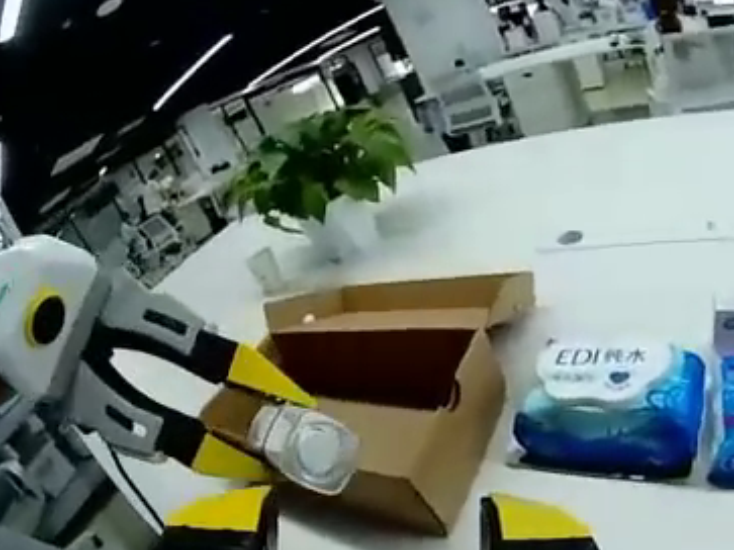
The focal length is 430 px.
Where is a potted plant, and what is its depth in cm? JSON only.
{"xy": [310, 176], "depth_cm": 74.7}
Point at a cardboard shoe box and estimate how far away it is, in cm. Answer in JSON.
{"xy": [395, 358], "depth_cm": 43.4}
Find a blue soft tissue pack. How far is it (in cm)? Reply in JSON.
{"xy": [615, 409], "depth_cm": 25.7}
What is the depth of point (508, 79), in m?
2.808
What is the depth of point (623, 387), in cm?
25.9
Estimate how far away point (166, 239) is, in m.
5.251
